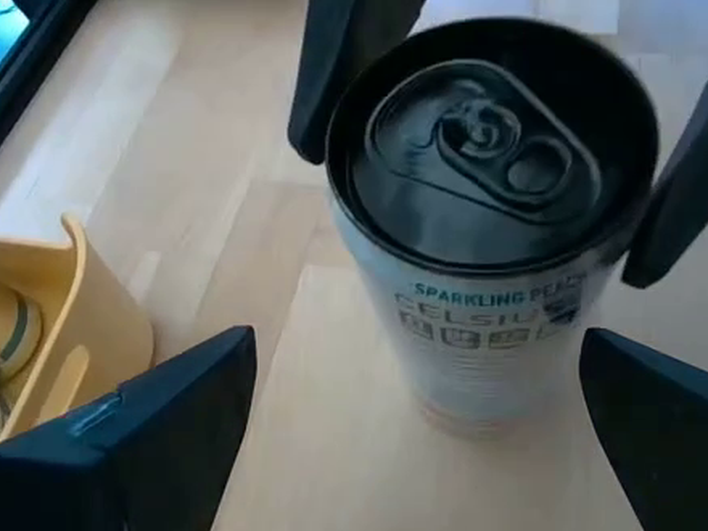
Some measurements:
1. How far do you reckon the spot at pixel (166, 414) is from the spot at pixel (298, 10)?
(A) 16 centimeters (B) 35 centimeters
(B) 35 centimeters
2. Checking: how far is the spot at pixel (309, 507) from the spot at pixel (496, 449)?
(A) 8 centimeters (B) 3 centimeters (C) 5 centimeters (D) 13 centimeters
(A) 8 centimeters
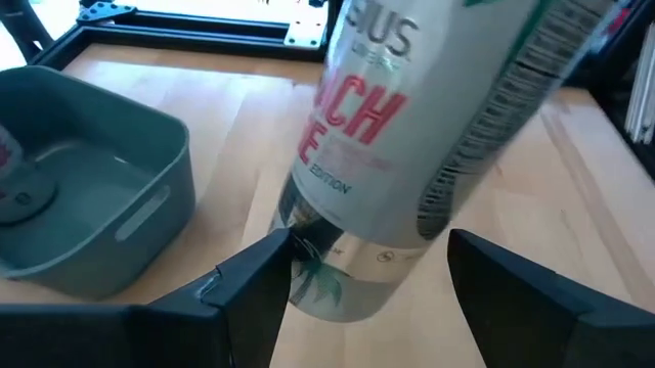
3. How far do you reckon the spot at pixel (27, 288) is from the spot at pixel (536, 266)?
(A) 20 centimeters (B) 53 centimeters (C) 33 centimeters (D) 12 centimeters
(C) 33 centimeters
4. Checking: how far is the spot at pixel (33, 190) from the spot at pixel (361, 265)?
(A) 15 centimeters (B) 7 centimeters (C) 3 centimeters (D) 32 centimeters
(D) 32 centimeters
